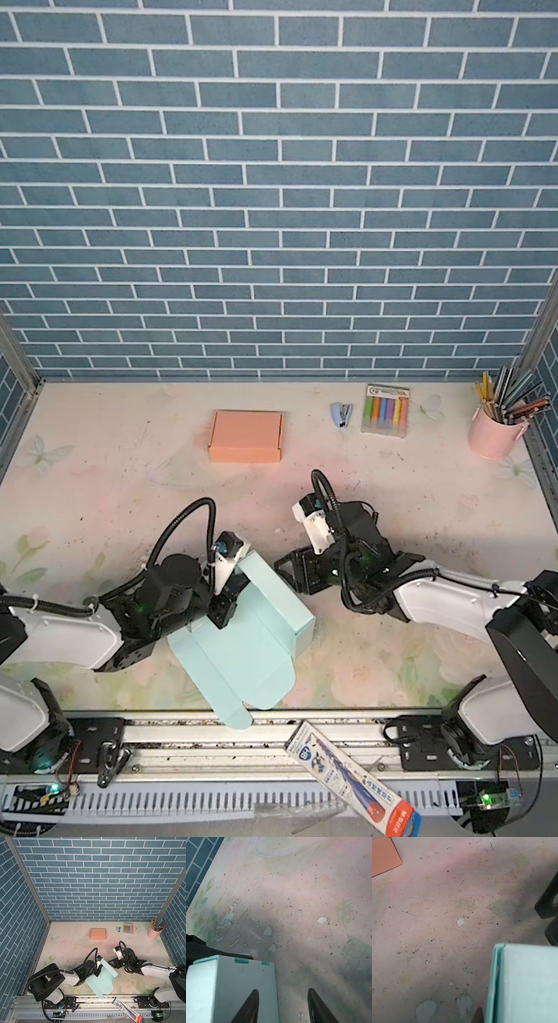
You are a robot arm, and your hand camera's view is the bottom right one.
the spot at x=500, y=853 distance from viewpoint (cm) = 27.4
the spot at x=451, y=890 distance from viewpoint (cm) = 22.8
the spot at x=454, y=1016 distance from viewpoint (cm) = 13.4
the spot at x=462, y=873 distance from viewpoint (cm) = 24.9
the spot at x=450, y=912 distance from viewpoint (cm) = 20.4
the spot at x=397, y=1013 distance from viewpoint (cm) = 14.6
